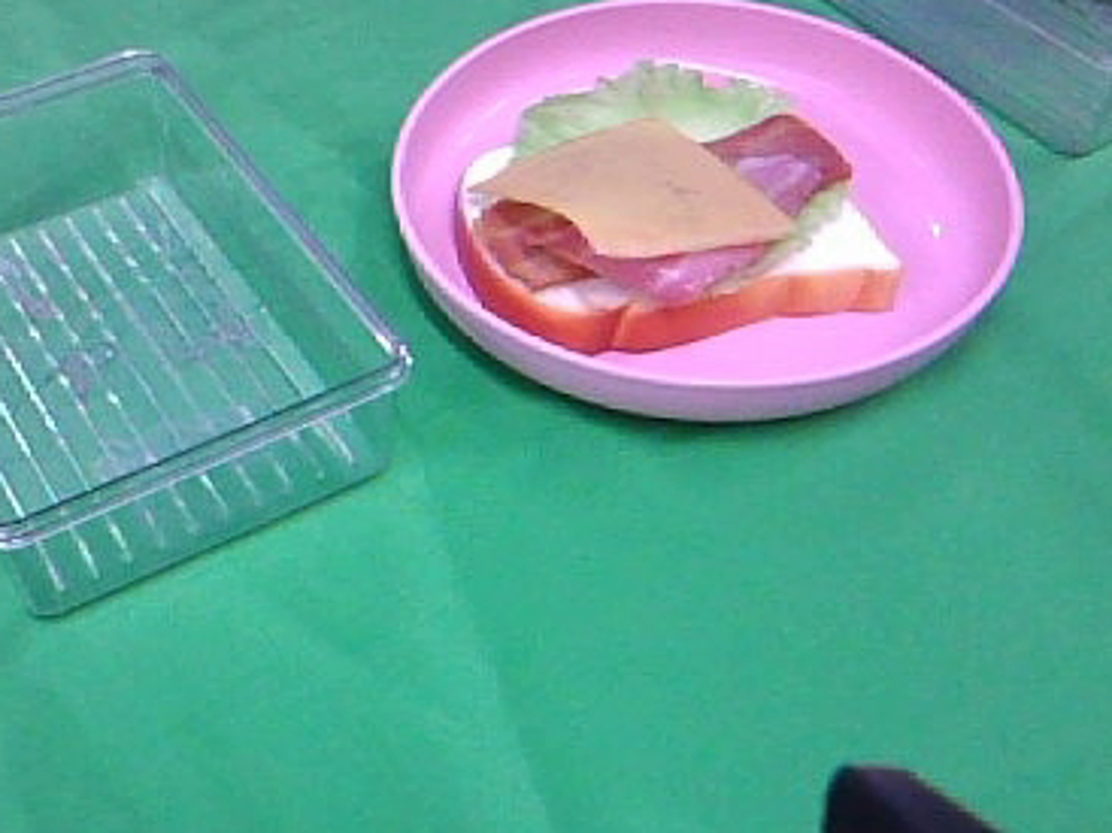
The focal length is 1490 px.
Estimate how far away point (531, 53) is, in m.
0.570
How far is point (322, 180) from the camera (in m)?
0.568
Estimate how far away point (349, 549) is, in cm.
45.2
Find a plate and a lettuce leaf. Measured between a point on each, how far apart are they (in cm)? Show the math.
Plate: at (940, 198), depth ≈ 52.8 cm
Lettuce leaf: at (671, 92), depth ≈ 54.8 cm
Offset across the image ≈ 10.0 cm
Depth offset = 54.8 - 52.8 = 2.0 cm
Distance = √(offset across the image² + depth offset²) = √(10.0² + 2.0²) = 10.2 cm
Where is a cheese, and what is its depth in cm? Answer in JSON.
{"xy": [643, 189], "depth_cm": 50.7}
